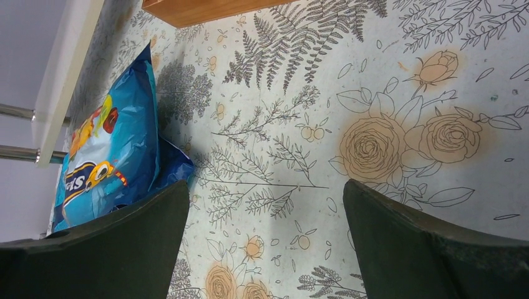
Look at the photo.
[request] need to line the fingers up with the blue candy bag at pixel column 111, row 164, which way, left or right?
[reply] left
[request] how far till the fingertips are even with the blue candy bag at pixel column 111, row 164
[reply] 7.6cm
